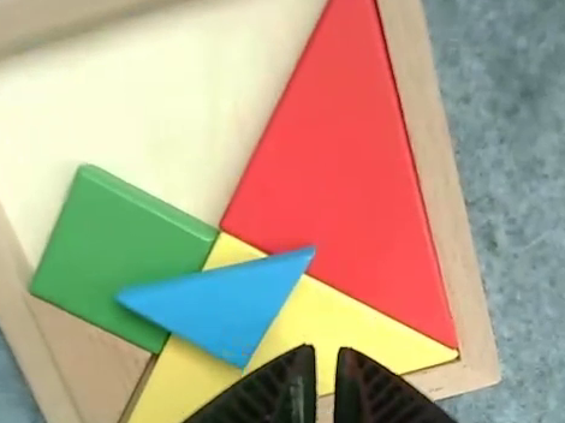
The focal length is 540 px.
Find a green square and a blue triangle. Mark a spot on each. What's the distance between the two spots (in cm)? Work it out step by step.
Green square: pixel (109, 254), depth ~ 13.1 cm
Blue triangle: pixel (224, 303), depth ~ 13.0 cm
Gap across the image ~ 3.0 cm
Depth gap = 13.1 - 13.0 = 0.1 cm
Total distance = sqrt(gap across the image**2 + depth gap**2) = sqrt(3.0**2 + 0.1**2) = 3.0 cm
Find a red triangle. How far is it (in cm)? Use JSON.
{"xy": [339, 177], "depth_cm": 12.7}
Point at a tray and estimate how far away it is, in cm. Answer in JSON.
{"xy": [428, 177], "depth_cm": 12.9}
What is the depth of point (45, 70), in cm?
12.7
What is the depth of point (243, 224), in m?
0.13
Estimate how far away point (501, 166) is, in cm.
13.8
